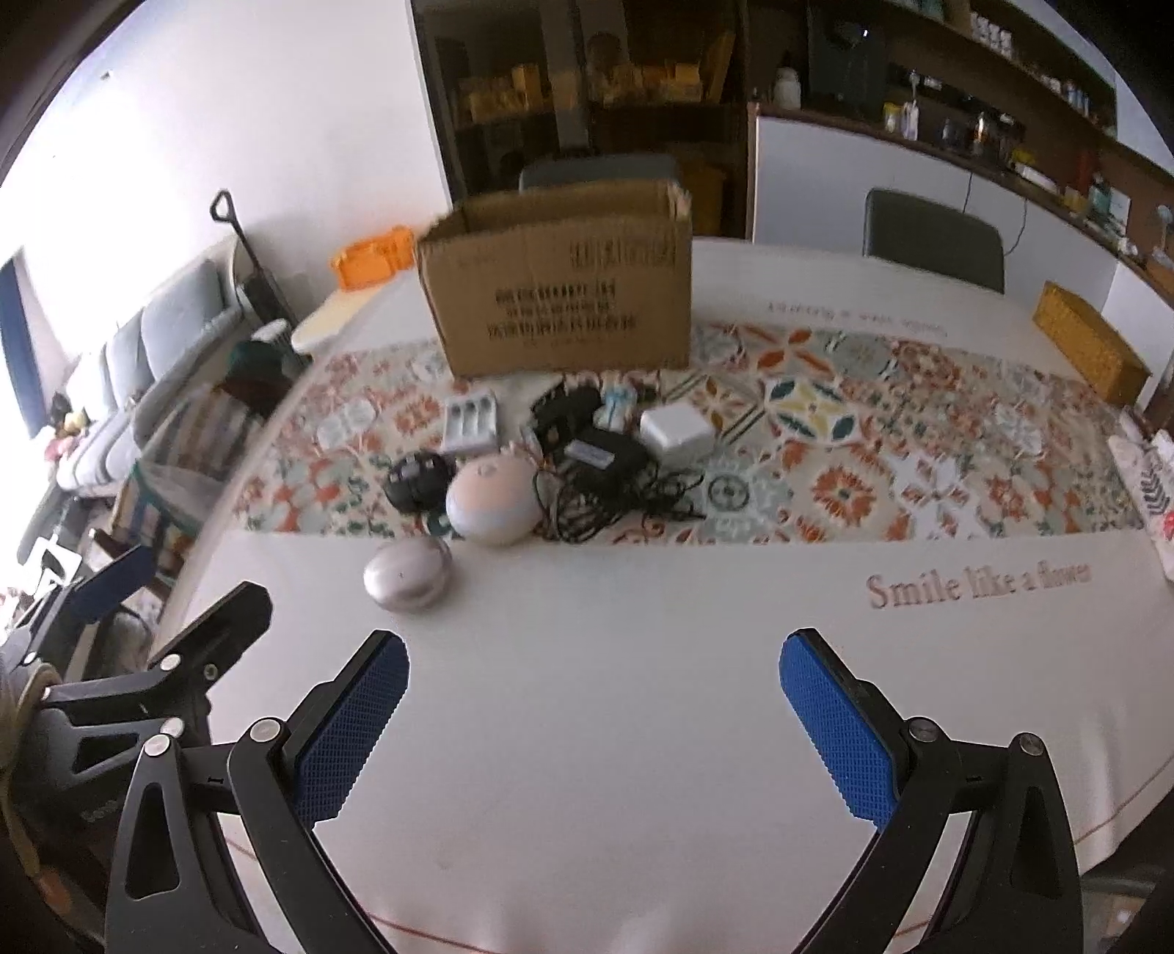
The white charger cube near (679, 435) is at a depth of 30.9cm.
The real width of the white charger cube near (679, 435) is roughly 4.9cm.
The camera depth at the cardboard box near (569, 276) is 32.6cm.
